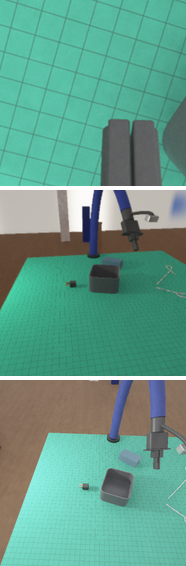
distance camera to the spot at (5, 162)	298mm
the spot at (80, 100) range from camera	295mm
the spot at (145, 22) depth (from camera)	290mm
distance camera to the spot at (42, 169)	302mm
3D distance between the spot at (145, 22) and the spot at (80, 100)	78mm
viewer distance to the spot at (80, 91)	294mm
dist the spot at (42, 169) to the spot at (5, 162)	30mm
